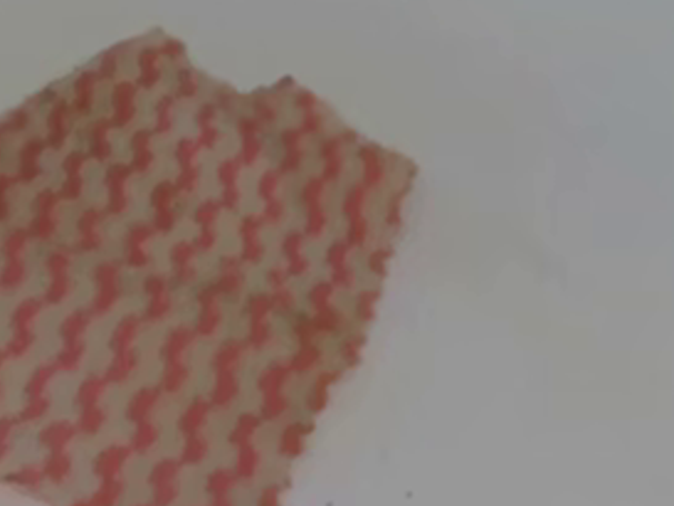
Input: Checking: how far is the spot at (295, 341) from my camera right now? Tell me briefly.
Output: From where the picture was taken, the spot at (295, 341) is about 0.410 metres away.
Input: What's the z-distance of the spot at (581, 502) from the camera? Tell me briefly.
Output: In camera coordinates, the spot at (581, 502) has a depth of 0.386 metres.
Input: The spot at (186, 114) and the spot at (448, 23): how much farther off is the second one? Tell me briefly.
Output: The extra depth of the spot at (448, 23) over the spot at (186, 114) is 0.137 metres.
